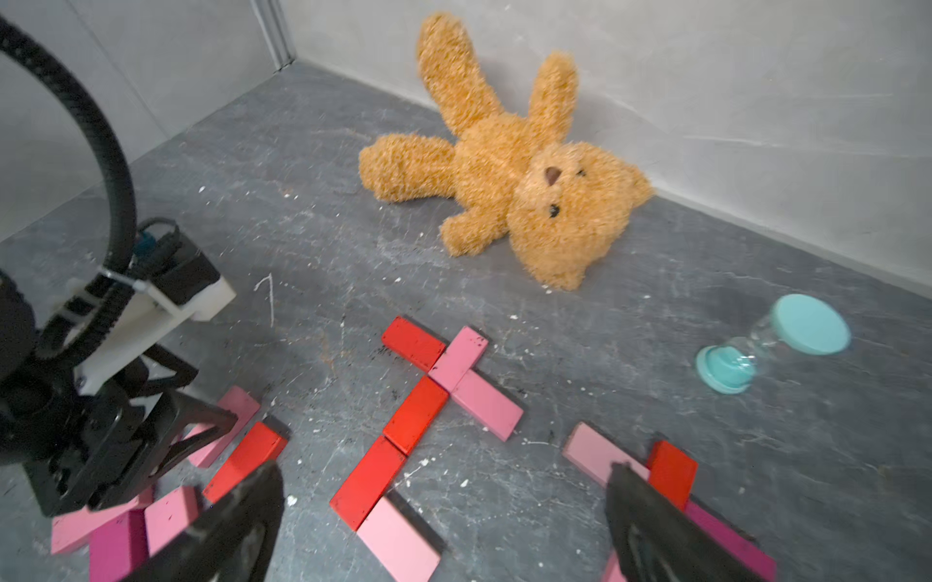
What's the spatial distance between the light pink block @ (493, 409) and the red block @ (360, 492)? The distance is about 0.125 m.
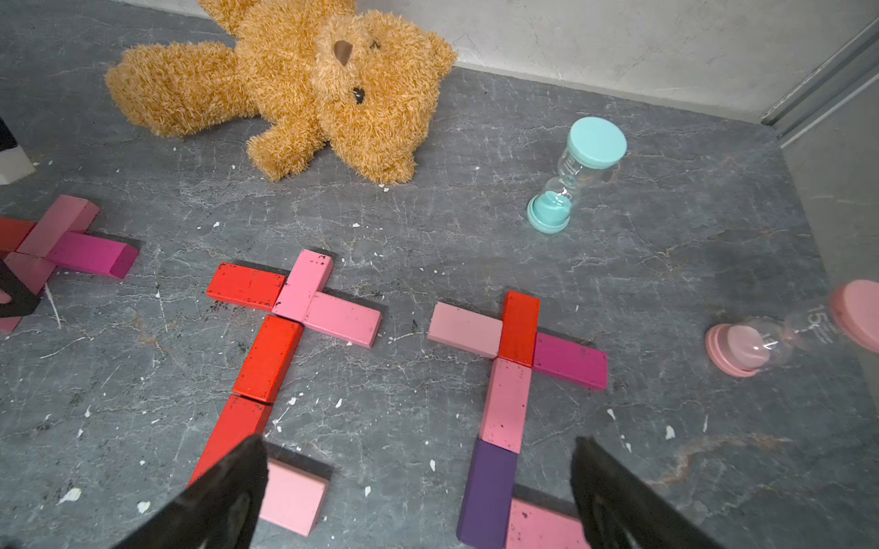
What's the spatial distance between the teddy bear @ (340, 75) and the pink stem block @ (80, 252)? The distance is about 0.273 m.
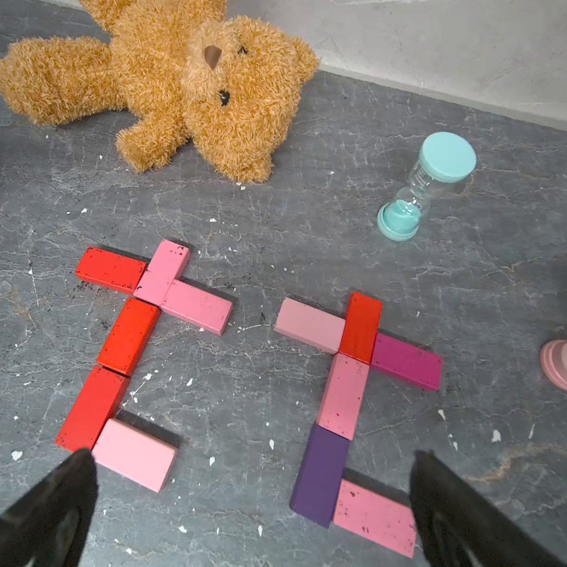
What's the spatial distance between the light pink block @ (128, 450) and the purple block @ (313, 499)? The distance is about 0.146 m.
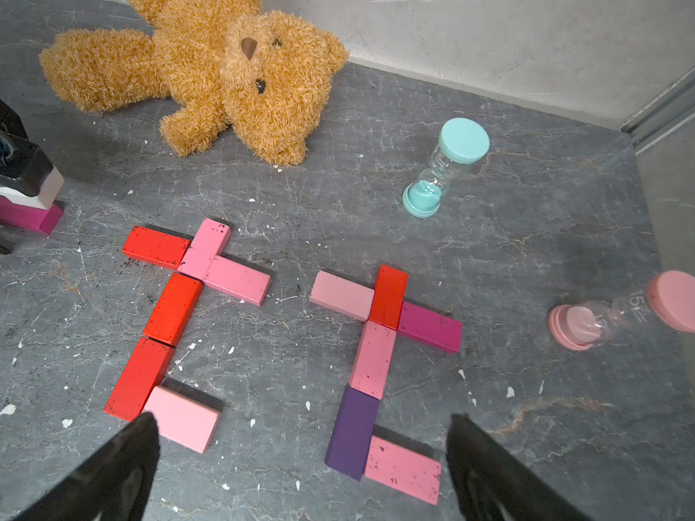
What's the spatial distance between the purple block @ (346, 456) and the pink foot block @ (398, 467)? The distance is about 0.044 m.
